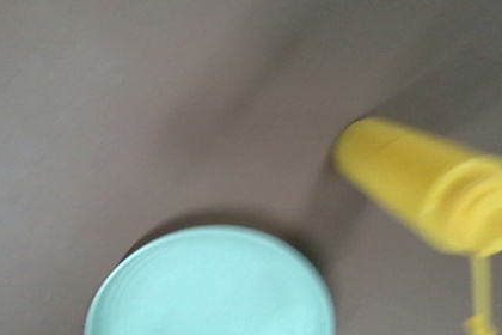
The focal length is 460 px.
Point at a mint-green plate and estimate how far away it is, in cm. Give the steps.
Position in the image: (199, 323)
Opposite edges: (85, 331), (334, 331)
Size in pixels = 334 - 85 = 249 px
Physical size ≈ 19.9 cm
Depth = focal length × physical size / size in pixels = 460 × 19.9 / 249 = 36.8 cm
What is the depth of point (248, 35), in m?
0.318
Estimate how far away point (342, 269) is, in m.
0.384
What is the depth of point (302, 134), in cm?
34.3
